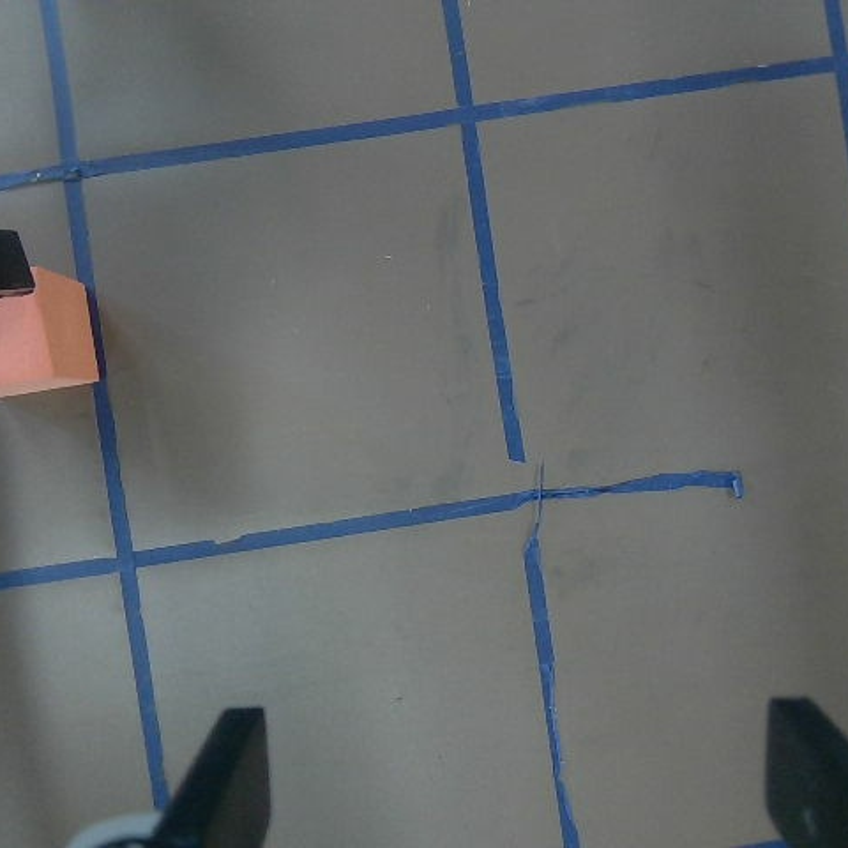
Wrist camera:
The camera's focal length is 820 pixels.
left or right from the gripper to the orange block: left
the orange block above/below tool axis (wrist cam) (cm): up by 7.2
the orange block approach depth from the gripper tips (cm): 28.1
